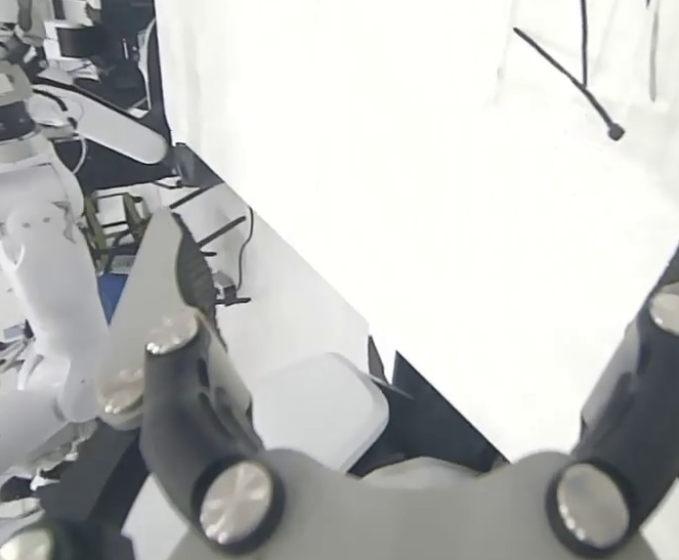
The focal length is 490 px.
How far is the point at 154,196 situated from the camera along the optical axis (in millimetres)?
4311

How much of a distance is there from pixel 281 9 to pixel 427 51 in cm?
19.2

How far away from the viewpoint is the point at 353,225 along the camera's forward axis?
0.374 meters

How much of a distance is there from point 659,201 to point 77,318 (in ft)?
2.362

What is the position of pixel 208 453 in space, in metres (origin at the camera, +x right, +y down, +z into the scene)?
(-0.017, 0.024, 0.077)

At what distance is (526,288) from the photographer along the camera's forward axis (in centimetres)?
24.0

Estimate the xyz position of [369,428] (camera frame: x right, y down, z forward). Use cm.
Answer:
(4.7, 17.4, 61.2)

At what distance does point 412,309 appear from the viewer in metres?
0.338

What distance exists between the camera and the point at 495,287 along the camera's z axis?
26.1 cm

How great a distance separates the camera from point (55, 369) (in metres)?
0.761

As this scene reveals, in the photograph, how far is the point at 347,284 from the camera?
1.341 ft

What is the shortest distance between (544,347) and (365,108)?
199 millimetres

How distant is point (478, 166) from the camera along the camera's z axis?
0.801 feet

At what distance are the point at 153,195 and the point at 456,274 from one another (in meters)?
4.416

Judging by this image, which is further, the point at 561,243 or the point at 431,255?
the point at 431,255

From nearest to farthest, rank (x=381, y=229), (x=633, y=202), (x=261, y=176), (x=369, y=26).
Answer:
(x=633, y=202)
(x=369, y=26)
(x=381, y=229)
(x=261, y=176)

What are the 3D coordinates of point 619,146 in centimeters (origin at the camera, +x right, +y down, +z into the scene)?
(12.0, -5.6, 17.2)

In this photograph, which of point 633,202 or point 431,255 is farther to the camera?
point 431,255

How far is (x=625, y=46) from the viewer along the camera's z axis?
0.155 meters

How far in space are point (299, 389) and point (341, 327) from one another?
4.693 ft

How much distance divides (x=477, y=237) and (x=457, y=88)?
87 millimetres

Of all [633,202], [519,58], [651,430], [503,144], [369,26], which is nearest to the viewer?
[651,430]

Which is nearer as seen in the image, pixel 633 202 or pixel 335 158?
pixel 633 202
